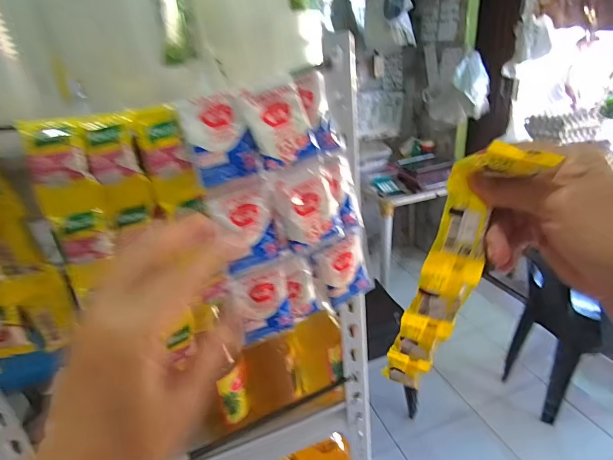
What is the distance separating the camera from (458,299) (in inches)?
10.80

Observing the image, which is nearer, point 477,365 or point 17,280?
point 17,280

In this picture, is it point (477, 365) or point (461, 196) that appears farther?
point (477, 365)

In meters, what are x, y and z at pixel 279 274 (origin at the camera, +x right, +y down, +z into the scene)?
(-0.026, 0.043, 0.356)

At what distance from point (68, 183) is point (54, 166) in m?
0.015

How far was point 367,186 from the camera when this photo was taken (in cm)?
241.2

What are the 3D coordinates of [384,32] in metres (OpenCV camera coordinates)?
(0.463, -1.170, 2.210)

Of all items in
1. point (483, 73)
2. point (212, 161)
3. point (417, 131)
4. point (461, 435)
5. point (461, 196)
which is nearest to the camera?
point (461, 196)

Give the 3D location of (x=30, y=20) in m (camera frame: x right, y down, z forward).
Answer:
(-0.211, -0.160, 0.285)

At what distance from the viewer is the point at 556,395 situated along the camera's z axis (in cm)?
153.7

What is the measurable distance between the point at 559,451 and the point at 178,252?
1.870 meters

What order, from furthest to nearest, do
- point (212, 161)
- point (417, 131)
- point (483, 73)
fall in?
point (417, 131) → point (483, 73) → point (212, 161)

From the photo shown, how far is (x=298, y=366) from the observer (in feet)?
1.650

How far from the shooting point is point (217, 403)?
0.433 meters

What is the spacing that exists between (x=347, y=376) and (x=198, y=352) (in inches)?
13.17

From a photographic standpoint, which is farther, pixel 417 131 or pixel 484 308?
pixel 417 131

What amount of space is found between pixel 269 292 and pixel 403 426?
1.547 metres

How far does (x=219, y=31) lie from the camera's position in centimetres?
34.2

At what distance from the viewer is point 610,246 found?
0.208 m

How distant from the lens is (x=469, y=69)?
6.591 feet

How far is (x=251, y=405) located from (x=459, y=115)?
82.33 inches

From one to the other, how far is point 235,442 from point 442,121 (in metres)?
2.141

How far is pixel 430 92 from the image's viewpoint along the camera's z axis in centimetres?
215.5
